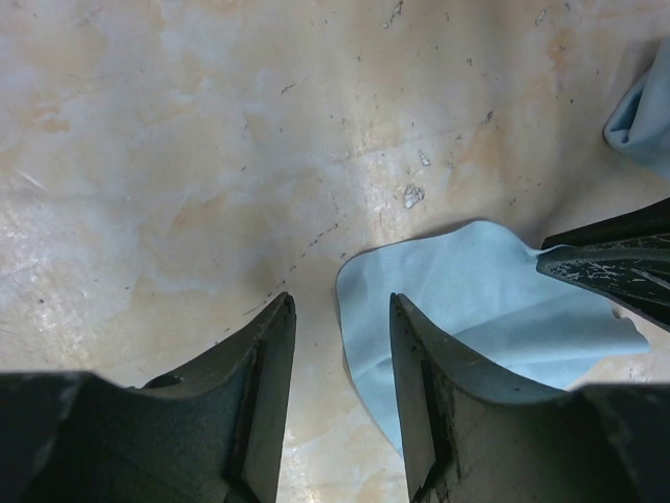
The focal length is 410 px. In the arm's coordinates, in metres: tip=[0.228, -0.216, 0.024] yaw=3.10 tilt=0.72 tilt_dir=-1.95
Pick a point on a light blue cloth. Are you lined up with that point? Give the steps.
Light blue cloth: pixel (473, 280)
Going straight down, the gripper lands at: (333, 294)
Gap right in the picture ≈ 0.063 m
Gap up in the picture ≈ 0.001 m
Picture right, in the arm's axes = (cos(yaw), sin(yaw)) = (cos(3.10), sin(3.10)) = (-0.999, 0.042)
Picture up, in the arm's axes = (-sin(yaw), cos(yaw)) = (-0.042, -0.999)
Move = gap right × picture right + gap up × picture up = 0.063 × (-0.999, 0.042) + 0.001 × (-0.042, -0.999) = (-0.063, 0.002) m
New position = tip + move = (0.228, -0.216) + (-0.063, 0.002) = (0.165, -0.214) m
Length of the move = √((-0.063)² + 0.002²) = 0.063 m
Lined up (within 0.02 m)? 0.063 ≥ 0.02, so no
